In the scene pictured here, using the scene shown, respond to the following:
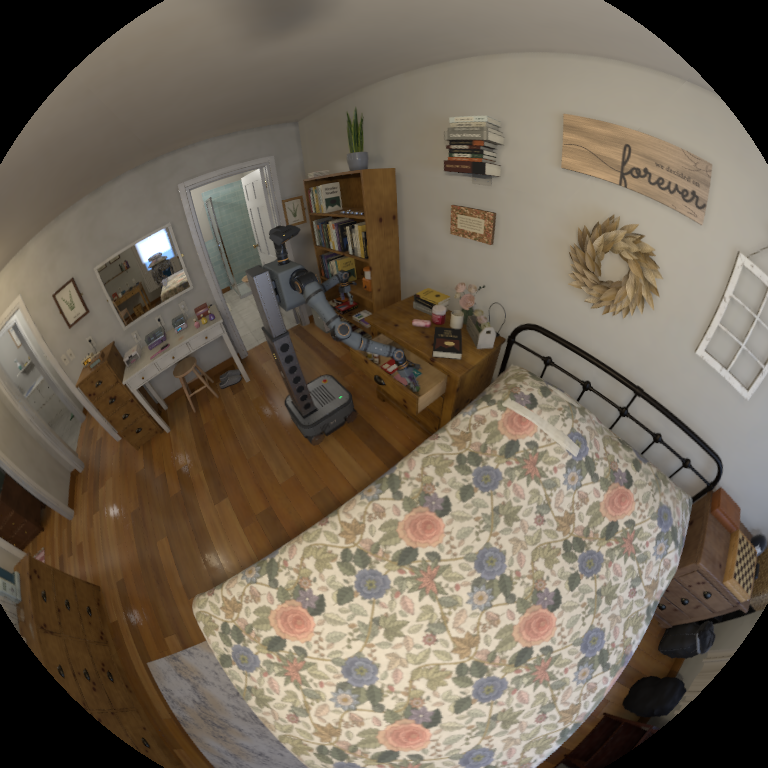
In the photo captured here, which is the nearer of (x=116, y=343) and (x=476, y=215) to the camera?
(x=476, y=215)

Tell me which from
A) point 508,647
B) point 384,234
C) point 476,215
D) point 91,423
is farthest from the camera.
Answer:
point 91,423

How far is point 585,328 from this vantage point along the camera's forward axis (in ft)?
3.42

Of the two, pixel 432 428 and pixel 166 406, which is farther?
pixel 166 406

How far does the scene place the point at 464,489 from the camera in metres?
1.00

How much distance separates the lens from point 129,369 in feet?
5.45

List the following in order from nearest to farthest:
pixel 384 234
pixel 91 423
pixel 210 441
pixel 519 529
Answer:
pixel 519 529 → pixel 384 234 → pixel 210 441 → pixel 91 423

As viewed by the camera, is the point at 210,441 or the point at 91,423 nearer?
the point at 210,441

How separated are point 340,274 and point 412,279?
53.5 centimetres

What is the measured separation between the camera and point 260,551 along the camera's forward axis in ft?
4.55

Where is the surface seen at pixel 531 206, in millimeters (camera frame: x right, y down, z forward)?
(699, -841, 931)

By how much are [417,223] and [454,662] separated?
223.9 centimetres

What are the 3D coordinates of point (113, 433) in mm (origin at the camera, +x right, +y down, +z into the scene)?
(-3171, 580, 1929)

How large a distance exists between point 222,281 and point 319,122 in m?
3.87

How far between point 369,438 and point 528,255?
5.347ft

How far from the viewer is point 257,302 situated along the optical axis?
4.268 ft

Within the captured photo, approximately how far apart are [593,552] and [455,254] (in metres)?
1.72

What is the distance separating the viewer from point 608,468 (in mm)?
837

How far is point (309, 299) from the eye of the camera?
1180 mm

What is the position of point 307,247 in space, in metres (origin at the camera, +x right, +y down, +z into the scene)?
(-0.863, -1.540, 2.654)

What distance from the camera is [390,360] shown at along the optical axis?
1712 millimetres

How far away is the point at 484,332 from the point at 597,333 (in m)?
0.62

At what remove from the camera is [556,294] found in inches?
42.97
